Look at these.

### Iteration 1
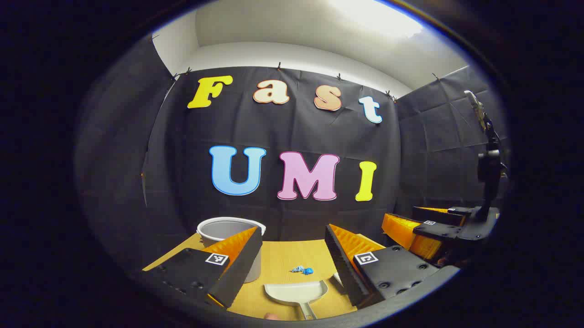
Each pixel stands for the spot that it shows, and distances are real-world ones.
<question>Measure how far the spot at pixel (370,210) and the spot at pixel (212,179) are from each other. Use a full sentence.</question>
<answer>The spot at pixel (370,210) and the spot at pixel (212,179) sit about 98.6 centimetres from each other.</answer>
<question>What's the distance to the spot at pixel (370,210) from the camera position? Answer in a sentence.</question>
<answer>The distance from the camera to the spot at pixel (370,210) comes out to 79.9 centimetres.</answer>
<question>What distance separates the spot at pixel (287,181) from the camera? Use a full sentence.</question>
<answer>From the viewpoint of this photo, the spot at pixel (287,181) is 77.1 centimetres away.</answer>
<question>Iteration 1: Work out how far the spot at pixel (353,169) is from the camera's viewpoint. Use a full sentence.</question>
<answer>The z-distance from the camera to the spot at pixel (353,169) is 80.9 centimetres.</answer>
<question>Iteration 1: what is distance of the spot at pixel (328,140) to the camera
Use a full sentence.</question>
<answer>The estimated depth of the spot at pixel (328,140) from the camera is 82.6 centimetres.</answer>

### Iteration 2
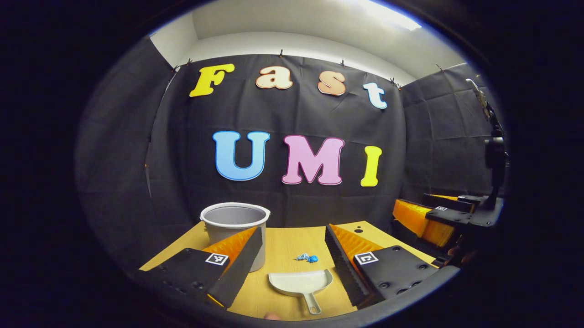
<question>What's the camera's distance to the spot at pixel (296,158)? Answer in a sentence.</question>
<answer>The distance from the camera to the spot at pixel (296,158) comes out to 76.2 centimetres.</answer>
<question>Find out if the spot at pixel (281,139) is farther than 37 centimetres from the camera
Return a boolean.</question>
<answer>True</answer>
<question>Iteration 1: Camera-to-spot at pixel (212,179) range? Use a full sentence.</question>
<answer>The distance from the camera to the spot at pixel (212,179) is 73.6 centimetres.</answer>
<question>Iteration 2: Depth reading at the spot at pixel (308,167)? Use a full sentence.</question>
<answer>The distance from the camera to the spot at pixel (308,167) is 76.5 centimetres.</answer>
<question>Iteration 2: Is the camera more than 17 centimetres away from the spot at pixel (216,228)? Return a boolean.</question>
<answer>True</answer>
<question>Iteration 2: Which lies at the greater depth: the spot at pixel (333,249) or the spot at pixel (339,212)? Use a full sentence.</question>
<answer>In terms of distance to the camera, between the spot at pixel (333,249) and the spot at pixel (339,212) the larger belongs to the spot at pixel (339,212).</answer>
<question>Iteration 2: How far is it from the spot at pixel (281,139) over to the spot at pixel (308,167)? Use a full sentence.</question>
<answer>The actual distance between the spot at pixel (281,139) and the spot at pixel (308,167) is close to 22.2 centimetres.</answer>
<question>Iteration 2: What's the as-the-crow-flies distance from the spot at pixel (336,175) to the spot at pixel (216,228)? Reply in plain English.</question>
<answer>Straight-line distance, the spot at pixel (336,175) to the spot at pixel (216,228): 64.9 centimetres.</answer>
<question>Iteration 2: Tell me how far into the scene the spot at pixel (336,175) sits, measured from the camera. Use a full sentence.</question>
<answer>From the lens, the spot at pixel (336,175) is about 77.3 centimetres away.</answer>
